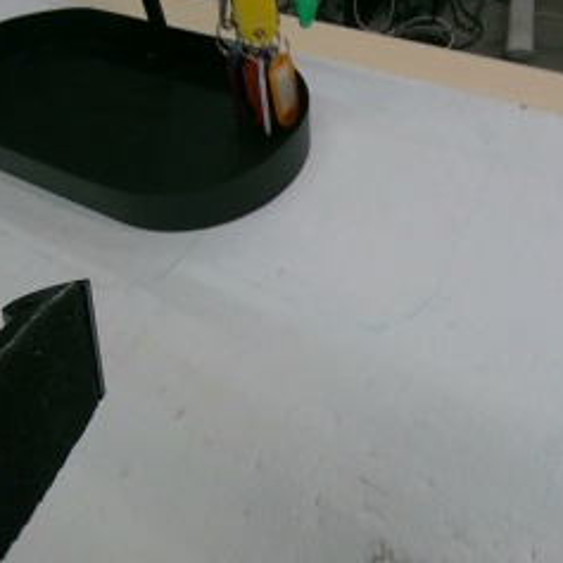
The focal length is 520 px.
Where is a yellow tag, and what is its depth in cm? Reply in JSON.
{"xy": [252, 27], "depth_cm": 28.3}
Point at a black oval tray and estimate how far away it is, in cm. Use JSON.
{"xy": [77, 96], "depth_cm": 38.9}
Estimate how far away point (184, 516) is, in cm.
20.5
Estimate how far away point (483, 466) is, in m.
0.207
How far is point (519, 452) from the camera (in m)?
0.209
